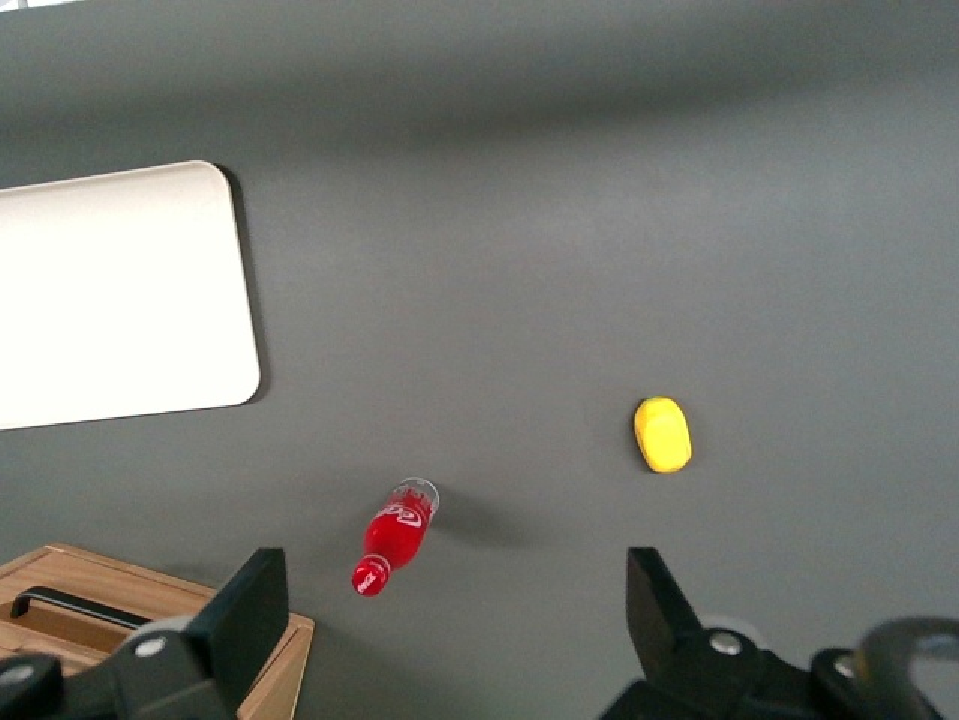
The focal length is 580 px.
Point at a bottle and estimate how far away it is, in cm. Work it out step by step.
Pixel: (397, 528)
Opposite edges: (369, 525), (417, 549)
Apparent size = √((417 - 369)² + (549 - 525)²) = 54 px
Real size ≈ 5.0 cm
Distance from the camera = focal length · real size / apparent size = 580 · 5.0 / 54 = 53.7 cm
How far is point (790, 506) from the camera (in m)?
0.621
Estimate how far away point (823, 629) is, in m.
0.636
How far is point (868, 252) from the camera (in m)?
0.583
